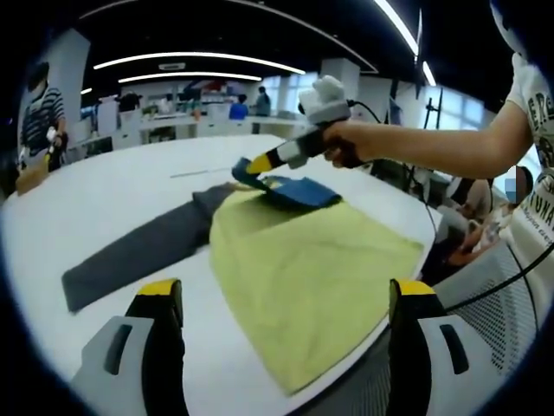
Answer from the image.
Question: Check whether the distance from the camera to the spot at pixel (280, 188) is below 60 cm.
Answer: Yes.

Question: The spot at pixel (186, 179) to the spot at pixel (280, 188), how far (cm)? Roughly is fine.
Answer: Roughly 26 cm.

Question: quick check: the spot at pixel (278, 286) or the spot at pixel (243, 99) closer to cam?
Answer: The spot at pixel (278, 286).

Question: Camera-wise, the spot at pixel (384, 279) or the spot at pixel (186, 179), which is closer?
Answer: The spot at pixel (384, 279).

Question: Give me the depth of the spot at pixel (187, 82). I need it in cm. Roughly is fine.
Answer: Roughly 444 cm.

